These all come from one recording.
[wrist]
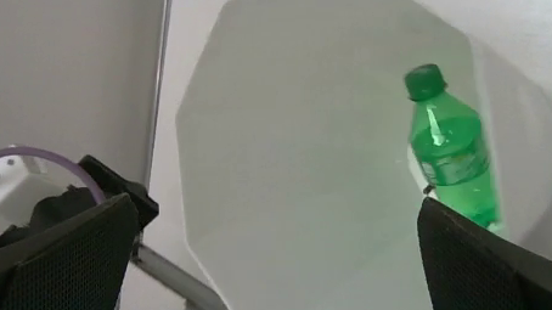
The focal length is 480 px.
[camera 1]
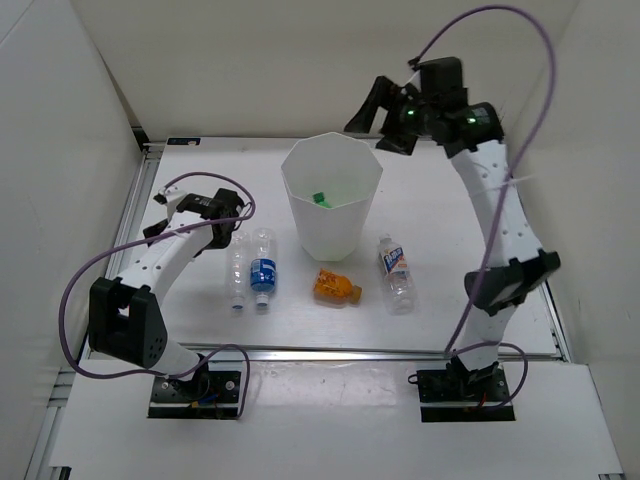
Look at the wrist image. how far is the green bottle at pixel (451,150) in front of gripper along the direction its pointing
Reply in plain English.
Approximately 12.1 cm.
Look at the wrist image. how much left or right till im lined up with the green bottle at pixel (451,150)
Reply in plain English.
Close to 11.0 cm right.
